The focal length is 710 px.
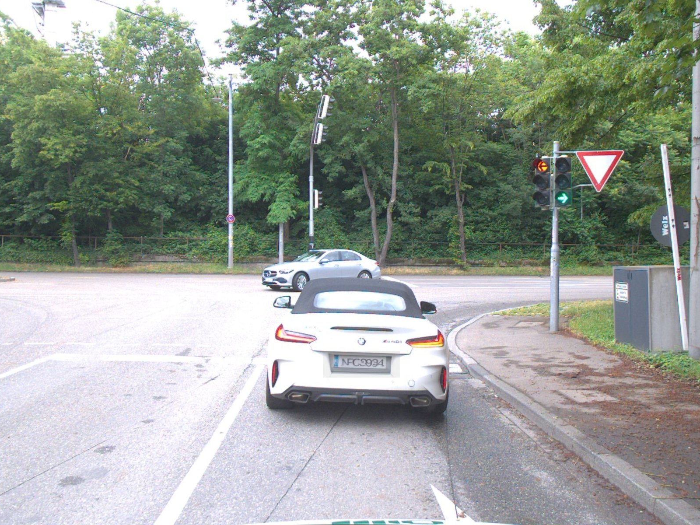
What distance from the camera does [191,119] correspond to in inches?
1600

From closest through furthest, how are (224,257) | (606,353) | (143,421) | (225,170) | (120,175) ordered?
1. (143,421)
2. (606,353)
3. (120,175)
4. (224,257)
5. (225,170)

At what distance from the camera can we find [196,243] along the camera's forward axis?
1553 inches

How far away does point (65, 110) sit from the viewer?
3578cm

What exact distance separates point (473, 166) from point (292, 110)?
1043cm

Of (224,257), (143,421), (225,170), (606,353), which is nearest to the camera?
(143,421)

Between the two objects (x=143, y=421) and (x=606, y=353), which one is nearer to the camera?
(x=143, y=421)

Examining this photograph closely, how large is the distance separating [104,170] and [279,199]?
29.9 feet

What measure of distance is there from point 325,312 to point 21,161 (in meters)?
32.5

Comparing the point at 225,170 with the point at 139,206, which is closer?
the point at 139,206

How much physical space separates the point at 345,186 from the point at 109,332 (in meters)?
32.7

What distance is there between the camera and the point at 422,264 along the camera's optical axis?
3932 centimetres

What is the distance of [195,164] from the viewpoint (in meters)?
45.2

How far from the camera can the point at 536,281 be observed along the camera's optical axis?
105ft

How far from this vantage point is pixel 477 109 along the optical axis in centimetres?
3965

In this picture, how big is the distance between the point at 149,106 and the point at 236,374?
32114mm

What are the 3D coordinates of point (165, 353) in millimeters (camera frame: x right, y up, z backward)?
(-2793, -1308, -10705)

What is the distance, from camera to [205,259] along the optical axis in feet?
127

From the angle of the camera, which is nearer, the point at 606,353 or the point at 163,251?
the point at 606,353

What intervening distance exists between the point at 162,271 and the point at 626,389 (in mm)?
31910

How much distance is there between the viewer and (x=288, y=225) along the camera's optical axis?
40243mm

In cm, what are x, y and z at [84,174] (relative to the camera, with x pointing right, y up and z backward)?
(-1430, 450, -3809)

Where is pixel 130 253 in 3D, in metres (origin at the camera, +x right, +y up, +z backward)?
(-12.14, 0.45, -39.04)
